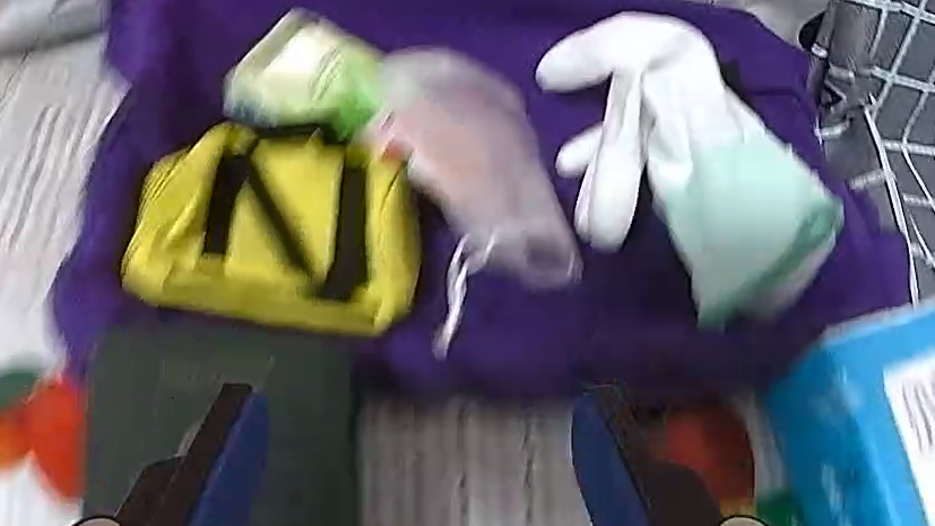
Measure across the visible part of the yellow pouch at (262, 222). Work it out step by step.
True size ≈ 10.4 cm
Edge pixels: (140, 201), (419, 250)
Size in pixels = sqrt((419 - 140)^2 + (250 - 201)^2) = 283 px
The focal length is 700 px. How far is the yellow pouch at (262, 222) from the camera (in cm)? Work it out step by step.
Distance from the camera = focal length * true size / size in pixels = 700 * 10.4 / 283 = 25.7 cm
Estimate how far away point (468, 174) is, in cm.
26.1
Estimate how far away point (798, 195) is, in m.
0.234
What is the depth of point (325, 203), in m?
0.264
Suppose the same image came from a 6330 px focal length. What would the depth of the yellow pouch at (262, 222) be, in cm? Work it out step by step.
Distance from the camera = focal length * true size / size in pixels = 6330 * 10.4 / 283 = 232.6 cm
